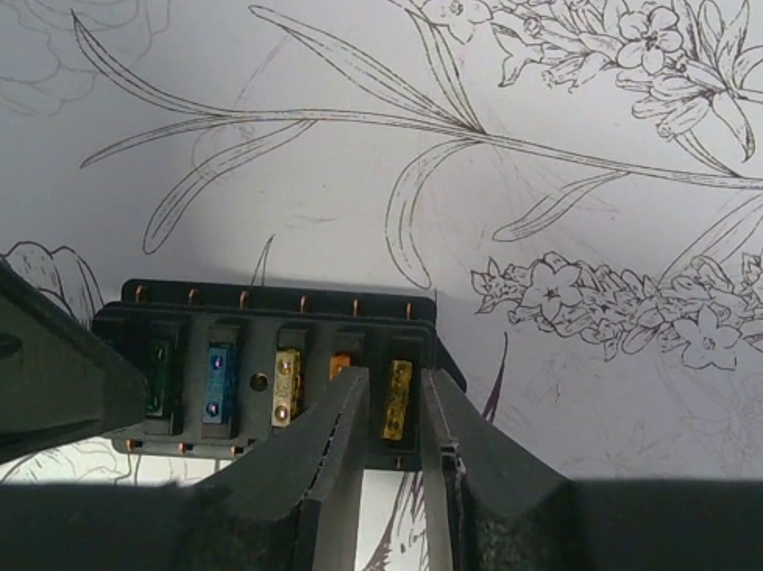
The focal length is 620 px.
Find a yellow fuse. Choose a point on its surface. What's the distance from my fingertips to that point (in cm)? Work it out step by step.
Where the fingertips would meet: pixel (379, 383), depth ≈ 14.9 cm
Yellow fuse: pixel (400, 387), depth ≈ 16.4 cm
Forward = object depth - fingertip depth = 16.4 - 14.9 = 1.5 cm
Right of the fingertips ≈ 0.5 cm
Down from the fingertips ≈ 0.3 cm
Straight-line distance = √(forward² + right² + down²) = √(1.5² + 0.5² + 0.3²) = 1.6 cm
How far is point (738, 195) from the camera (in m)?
0.192
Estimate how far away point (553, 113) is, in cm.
19.2
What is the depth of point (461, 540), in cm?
7.1
